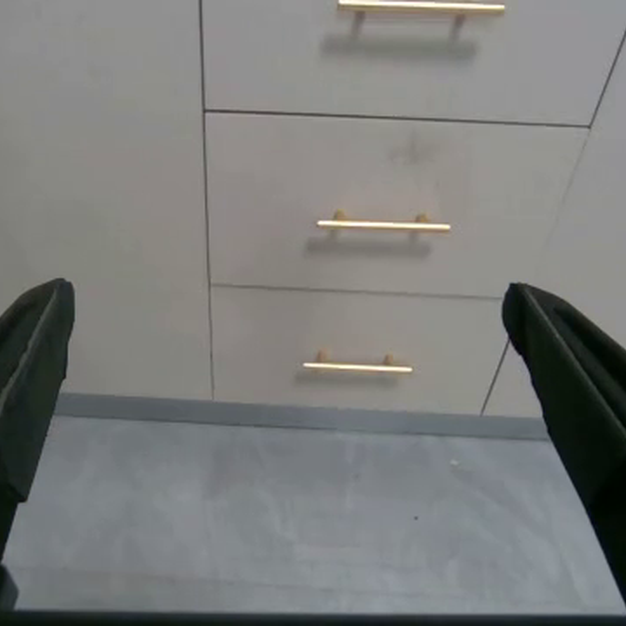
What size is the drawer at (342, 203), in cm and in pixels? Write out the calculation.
True size ≈ 40.7 cm
Edge pixels: (209, 198), (555, 213)
Size in pixels = √((555 - 209)² + (213 - 198)²) = 346 px
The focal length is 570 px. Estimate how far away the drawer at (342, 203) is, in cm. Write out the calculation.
Depth = focal length × true size / size in pixels = 570 × 40.7 / 346 = 67.0 cm
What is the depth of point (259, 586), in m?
0.729
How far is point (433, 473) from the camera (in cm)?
86.8
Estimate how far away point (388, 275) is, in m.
0.731
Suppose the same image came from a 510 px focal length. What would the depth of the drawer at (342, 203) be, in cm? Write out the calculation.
Depth = focal length × true size / size in pixels = 510 × 40.7 / 346 = 60.0 cm
